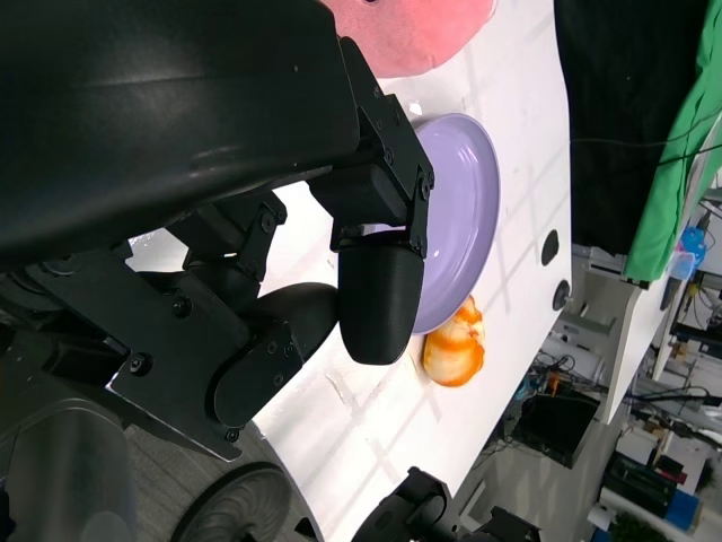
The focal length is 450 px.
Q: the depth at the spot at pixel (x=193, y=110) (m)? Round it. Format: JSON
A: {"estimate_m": 0.06}
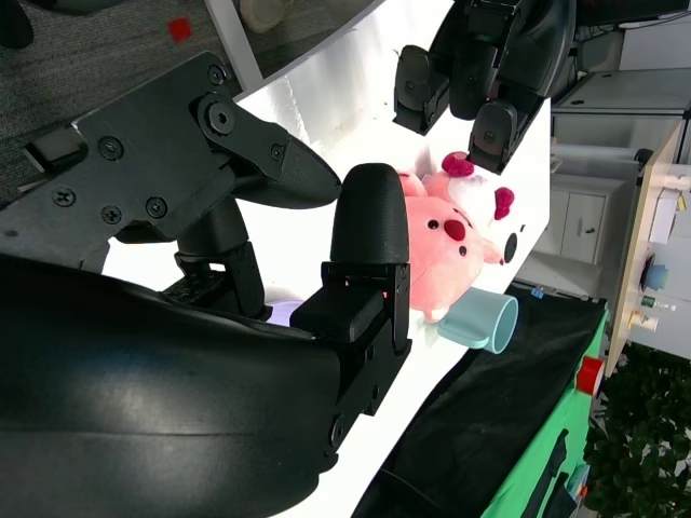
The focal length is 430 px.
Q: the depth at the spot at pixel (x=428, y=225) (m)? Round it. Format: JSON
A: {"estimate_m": 0.39}
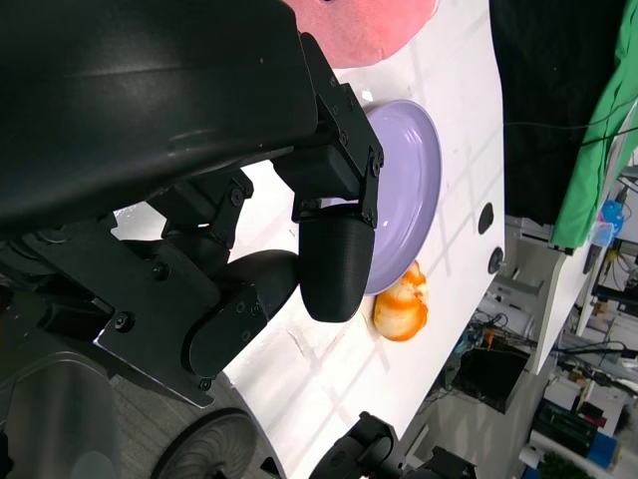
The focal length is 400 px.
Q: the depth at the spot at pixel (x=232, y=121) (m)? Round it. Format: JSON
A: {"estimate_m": 0.07}
